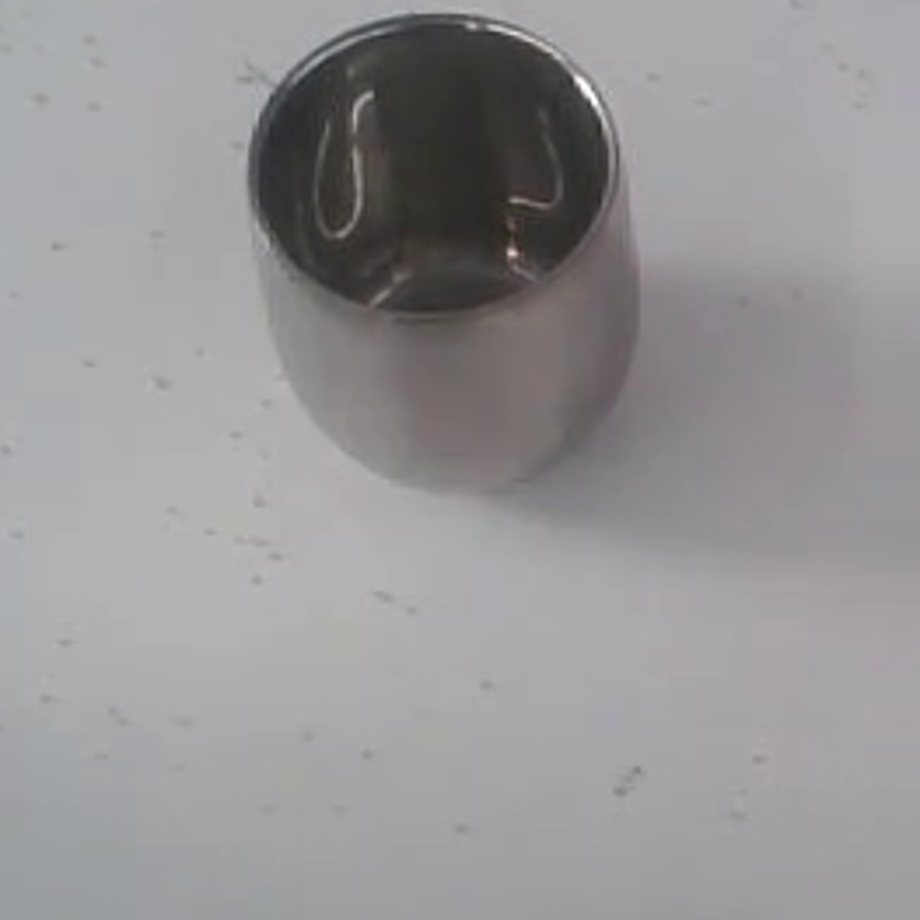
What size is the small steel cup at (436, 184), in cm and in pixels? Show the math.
Physical span: about 8.9 cm
Edges: (414, 15), (477, 486)
Apparent span = sqrt((477 - 414)^2 + (486 - 15)^2) = 475 px
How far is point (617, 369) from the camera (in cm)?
35.3
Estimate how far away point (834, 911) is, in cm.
33.3
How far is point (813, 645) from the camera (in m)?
0.356
